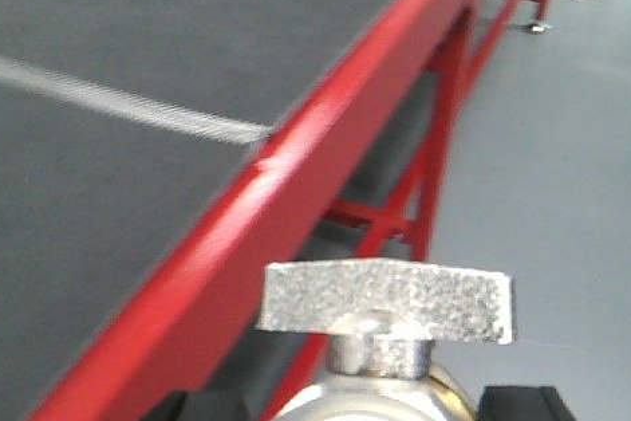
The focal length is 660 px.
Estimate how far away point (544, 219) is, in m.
1.978
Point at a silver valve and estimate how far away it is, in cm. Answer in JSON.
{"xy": [383, 310], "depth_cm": 11.7}
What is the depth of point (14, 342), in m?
0.410
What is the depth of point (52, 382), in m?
0.388
